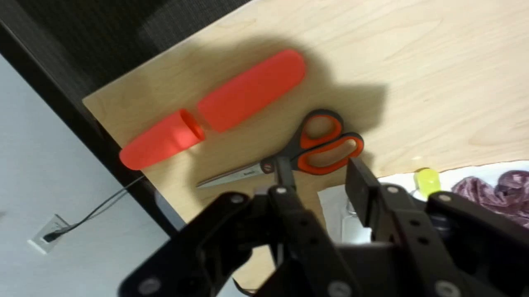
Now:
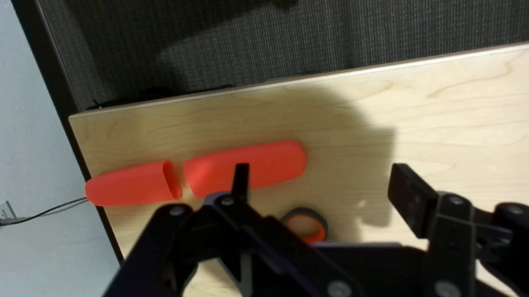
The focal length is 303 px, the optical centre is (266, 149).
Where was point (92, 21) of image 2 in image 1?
[61, 24]
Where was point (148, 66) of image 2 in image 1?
[130, 51]
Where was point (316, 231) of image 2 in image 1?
[333, 127]
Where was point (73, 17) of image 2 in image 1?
[42, 26]
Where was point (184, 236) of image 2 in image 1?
on the gripper
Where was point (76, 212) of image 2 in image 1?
[118, 207]
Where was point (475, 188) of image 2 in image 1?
[465, 35]
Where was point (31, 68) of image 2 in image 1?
[25, 90]
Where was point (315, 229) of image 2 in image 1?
[332, 126]
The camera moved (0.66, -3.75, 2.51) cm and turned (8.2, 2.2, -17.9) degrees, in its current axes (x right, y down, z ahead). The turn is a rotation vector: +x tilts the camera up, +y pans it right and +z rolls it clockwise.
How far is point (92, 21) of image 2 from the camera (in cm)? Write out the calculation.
Same point in image 1: (61, 24)
Lens distortion: small
With the camera's turn undone = (61, 24) rotated by (-8.2, -2.2, 17.9) degrees = (97, 14)
Shift in y = 14 - 21 = -7 px, too small to triangulate
Estimated depth: about 112.8 cm
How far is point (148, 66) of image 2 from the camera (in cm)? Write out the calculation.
Same point in image 1: (130, 51)
Lens distortion: small
With the camera's turn undone = (130, 51) rotated by (-8.2, -2.2, 17.9) degrees = (152, 58)
Shift in y = 58 - 66 = -8 px, too small to triangulate
Estimated depth: about 115.1 cm
